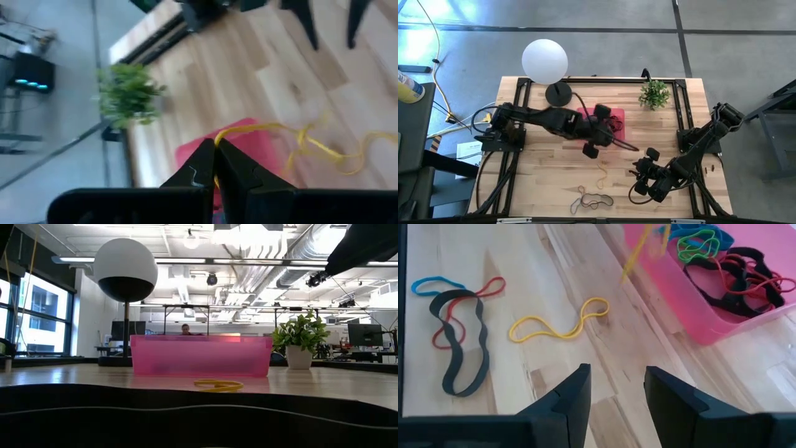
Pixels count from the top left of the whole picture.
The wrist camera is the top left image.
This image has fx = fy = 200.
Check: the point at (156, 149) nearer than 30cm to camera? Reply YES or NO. NO
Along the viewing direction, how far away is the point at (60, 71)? 326.8cm
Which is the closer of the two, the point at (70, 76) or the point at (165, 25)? The point at (165, 25)
